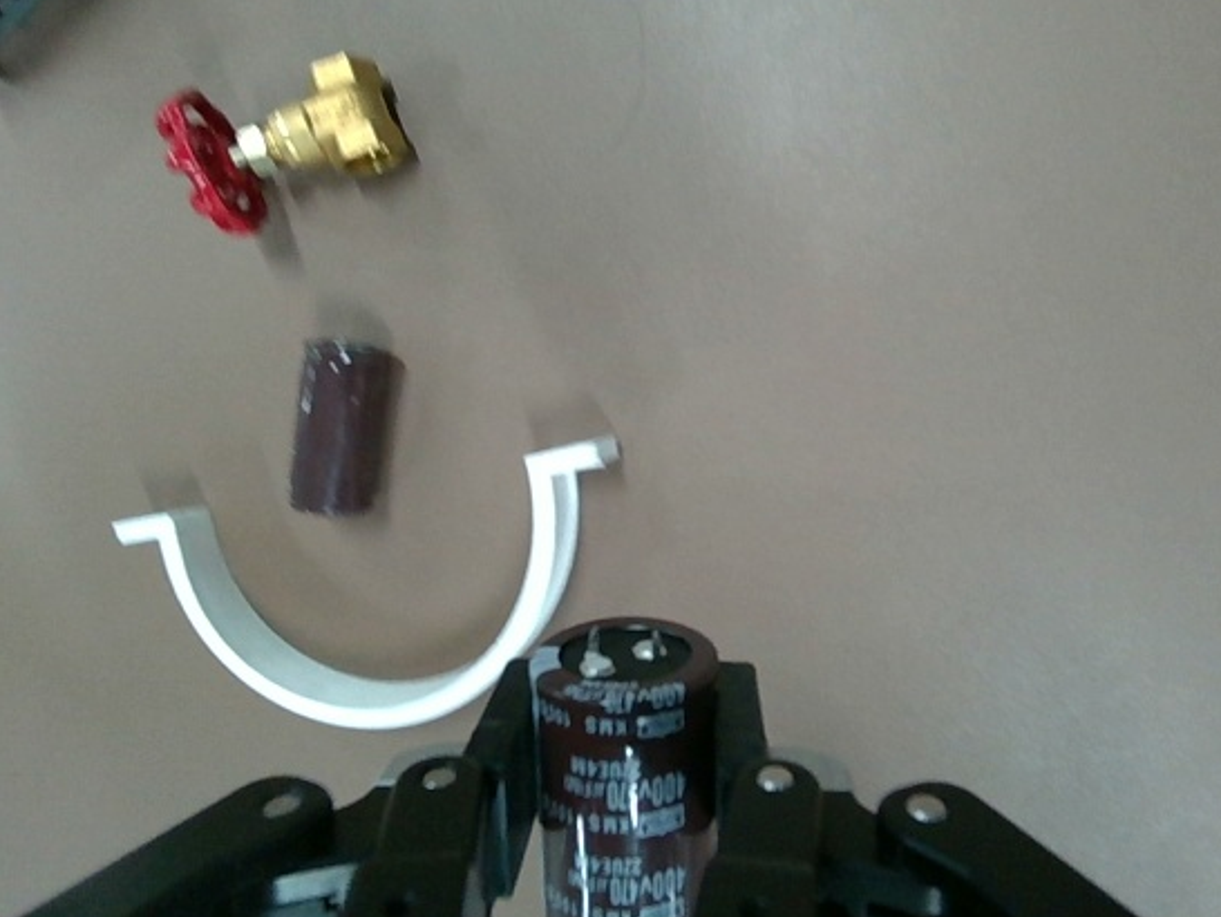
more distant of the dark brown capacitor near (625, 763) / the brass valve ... The brass valve.
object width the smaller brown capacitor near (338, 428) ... 1.4 in.
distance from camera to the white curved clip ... 12.8 in.
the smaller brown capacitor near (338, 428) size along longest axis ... 2.4 in.
